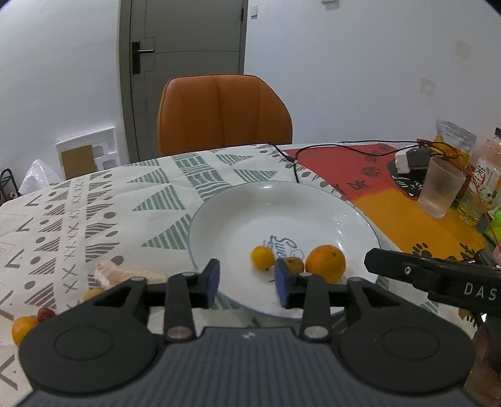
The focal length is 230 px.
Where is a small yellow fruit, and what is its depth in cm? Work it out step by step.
Location: (262, 257)
Endpoints: (253, 249), (271, 267)
Span in pixels = sqrt((271 - 253)**2 + (267 - 249)**2) = 25 px
Physical span ~ 2.5 cm
Depth = focal length * physical span / span in pixels = 230 * 2.5 / 25 = 23.0 cm
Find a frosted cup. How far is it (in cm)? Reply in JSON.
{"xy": [441, 191], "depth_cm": 32.9}
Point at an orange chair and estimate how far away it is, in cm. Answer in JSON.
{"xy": [224, 114], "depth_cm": 74.9}
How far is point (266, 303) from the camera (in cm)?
19.5
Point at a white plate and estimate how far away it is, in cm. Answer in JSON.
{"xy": [313, 203], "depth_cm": 30.8}
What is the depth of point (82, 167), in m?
1.306
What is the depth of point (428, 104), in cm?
54.5
